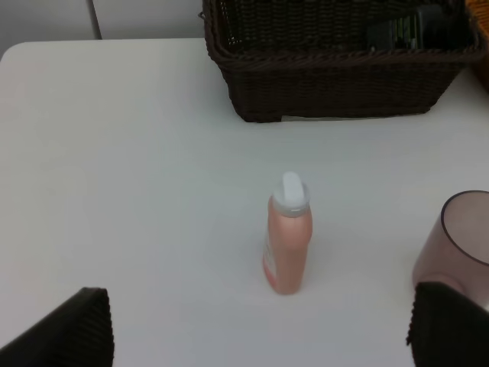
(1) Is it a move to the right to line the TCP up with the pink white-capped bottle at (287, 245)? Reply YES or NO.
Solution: YES
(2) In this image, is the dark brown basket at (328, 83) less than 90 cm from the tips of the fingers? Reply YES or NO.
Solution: YES
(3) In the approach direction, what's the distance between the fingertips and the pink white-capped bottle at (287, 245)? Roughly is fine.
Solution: Roughly 0.20 m.
